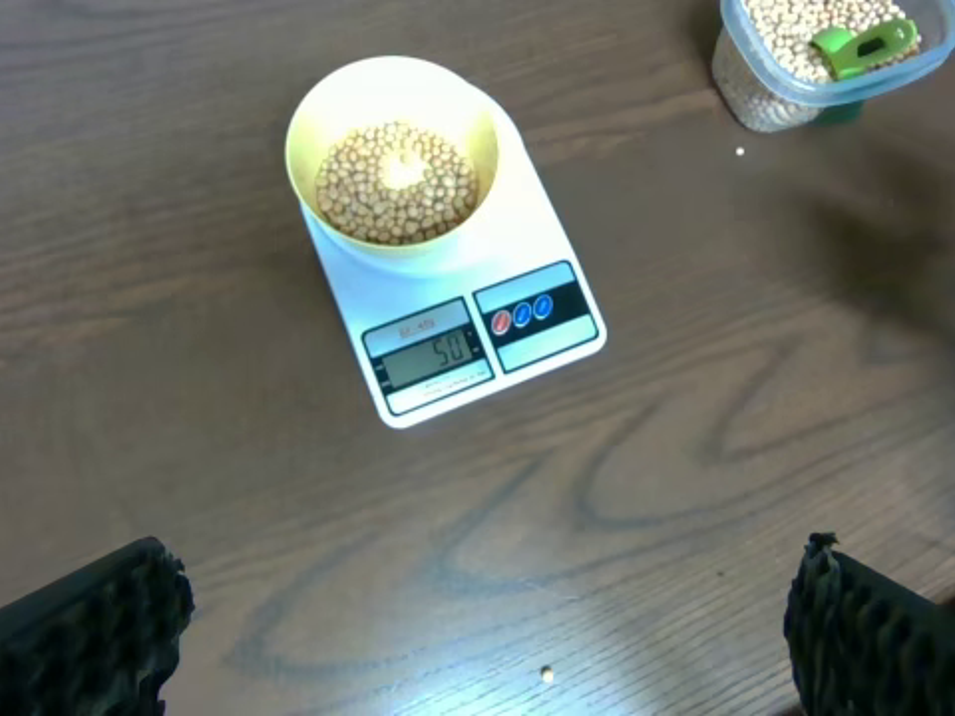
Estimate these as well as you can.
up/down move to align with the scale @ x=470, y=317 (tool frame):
down by 8 centimetres
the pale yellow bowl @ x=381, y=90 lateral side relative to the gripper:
left
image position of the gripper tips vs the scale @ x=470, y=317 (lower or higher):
lower
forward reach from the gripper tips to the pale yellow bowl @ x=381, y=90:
34 centimetres
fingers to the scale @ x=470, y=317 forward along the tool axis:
30 centimetres
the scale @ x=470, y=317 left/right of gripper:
left
